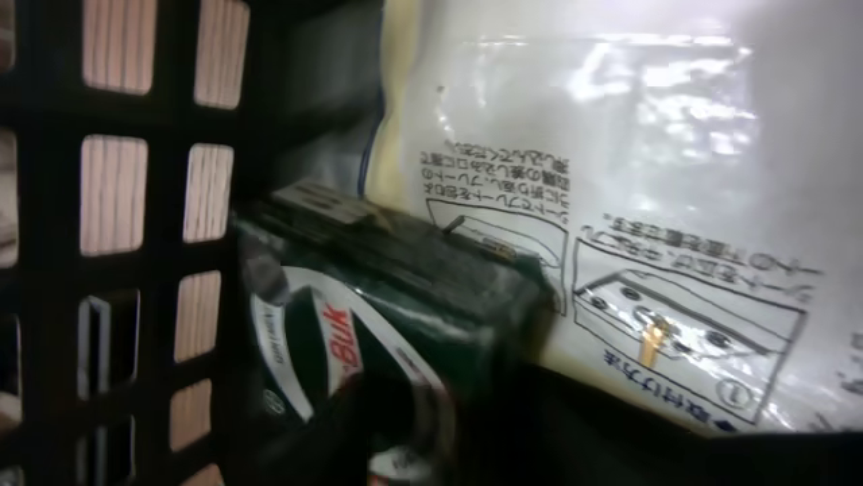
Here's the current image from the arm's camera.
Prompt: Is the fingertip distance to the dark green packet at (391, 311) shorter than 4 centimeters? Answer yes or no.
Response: yes

